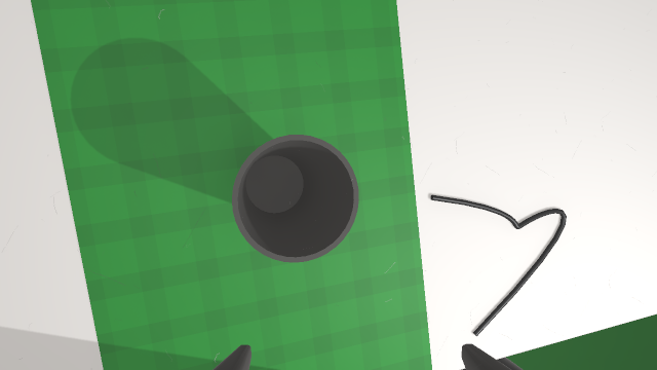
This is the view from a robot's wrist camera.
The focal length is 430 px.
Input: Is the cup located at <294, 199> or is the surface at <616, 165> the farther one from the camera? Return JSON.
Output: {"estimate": "surface at <616, 165>"}
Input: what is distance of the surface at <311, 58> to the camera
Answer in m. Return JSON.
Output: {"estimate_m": 0.32}
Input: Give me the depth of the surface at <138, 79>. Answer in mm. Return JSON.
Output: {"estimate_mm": 294}
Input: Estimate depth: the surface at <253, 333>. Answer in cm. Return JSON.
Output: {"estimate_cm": 33}
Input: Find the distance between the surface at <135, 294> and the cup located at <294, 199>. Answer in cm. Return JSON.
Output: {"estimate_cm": 13}
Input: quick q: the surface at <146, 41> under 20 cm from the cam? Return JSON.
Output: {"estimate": false}
